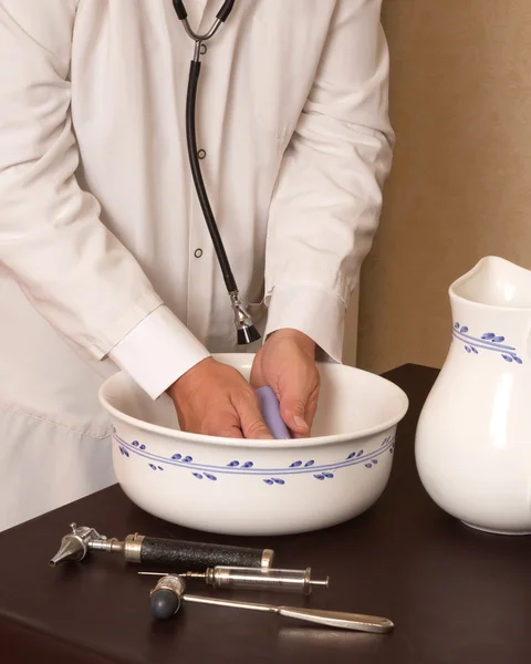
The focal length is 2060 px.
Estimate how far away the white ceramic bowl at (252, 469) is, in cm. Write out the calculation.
Endpoints: (110, 425), (407, 411)
Actual size ≈ 28.1 cm
Apparent size = sqrt((407 - 110)^2 + (425 - 411)^2) = 297 px
Depth = focal length * actual size / apparent size = 2060 * 28.1 / 297 = 194.9 cm
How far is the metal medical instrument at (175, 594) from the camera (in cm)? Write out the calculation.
Endpoints: (150, 603), (390, 620)
Actual size ≈ 21.1 cm
Apparent size = sqrt((390 - 150)^2 + (620 - 603)^2) = 241 px
Depth = focal length * actual size / apparent size = 2060 * 21.1 / 241 = 180.4 cm
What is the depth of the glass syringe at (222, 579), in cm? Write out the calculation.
Endpoints: (139, 574), (329, 580)
Actual size ≈ 17.2 cm
Apparent size = sqrt((329 - 139)^2 + (580 - 574)^2) = 190 px
Depth = focal length * actual size / apparent size = 2060 * 17.2 / 190 = 186.5 cm
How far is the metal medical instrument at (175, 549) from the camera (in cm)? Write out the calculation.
Endpoints: (60, 543), (272, 550)
Actual size ≈ 19.5 cm
Apparent size = sqrt((272 - 60)^2 + (550 - 543)^2) = 212 px
Depth = focal length * actual size / apparent size = 2060 * 19.5 / 212 = 189.5 cm
